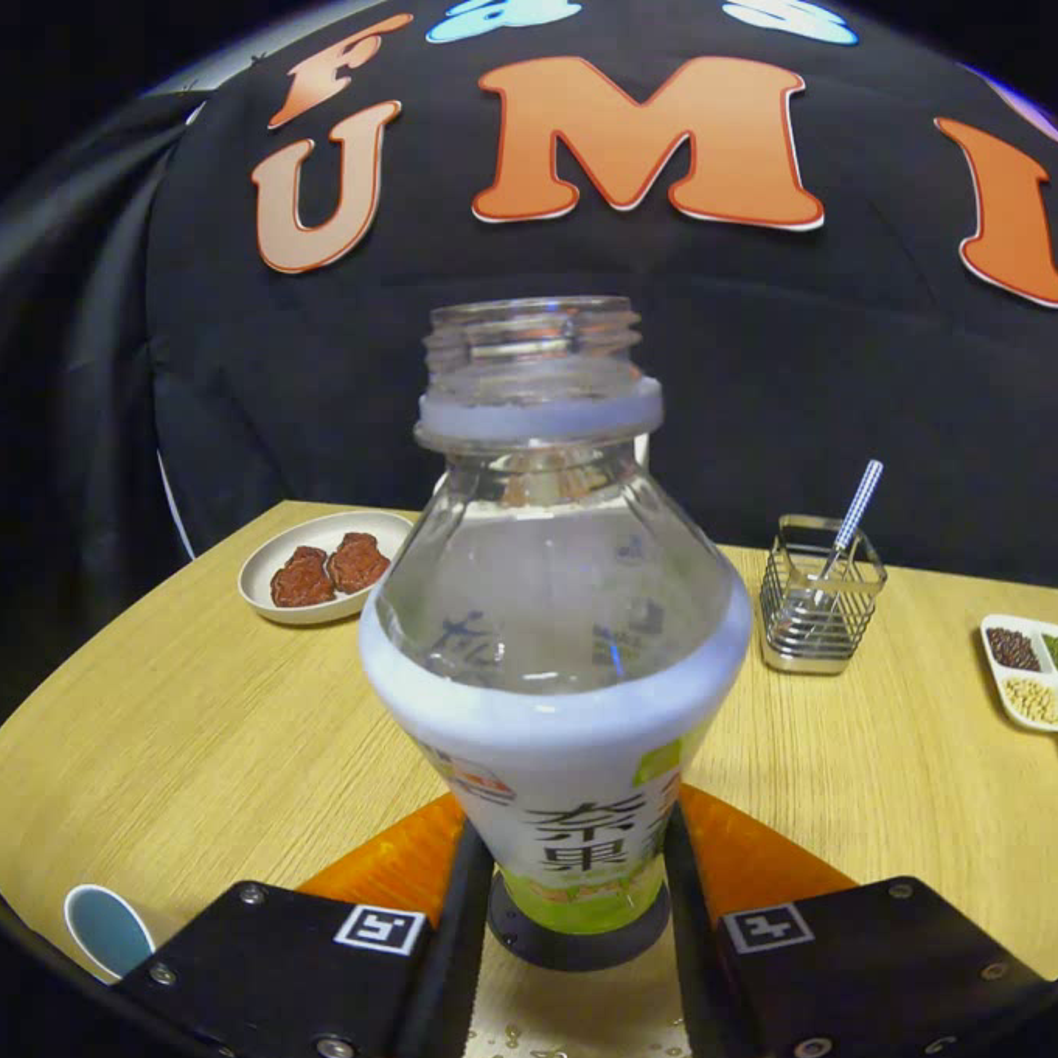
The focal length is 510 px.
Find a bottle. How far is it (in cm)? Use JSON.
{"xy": [556, 619], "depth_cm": 6.5}
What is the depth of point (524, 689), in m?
0.063
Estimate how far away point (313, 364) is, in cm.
61.0
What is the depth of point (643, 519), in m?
0.072
